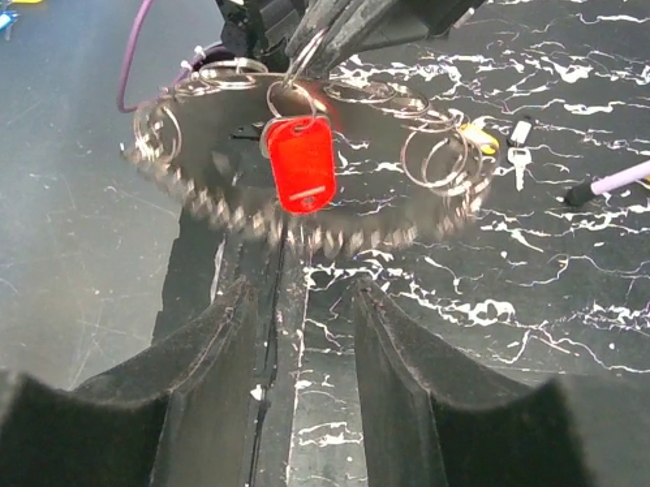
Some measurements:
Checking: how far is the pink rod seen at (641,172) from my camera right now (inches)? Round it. 19 in
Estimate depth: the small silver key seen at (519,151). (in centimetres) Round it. 57 cm
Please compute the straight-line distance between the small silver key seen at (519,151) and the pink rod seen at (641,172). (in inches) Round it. 5 in
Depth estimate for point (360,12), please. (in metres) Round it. 0.14 m
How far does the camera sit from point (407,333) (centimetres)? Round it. 10 cm
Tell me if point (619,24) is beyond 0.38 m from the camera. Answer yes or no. yes
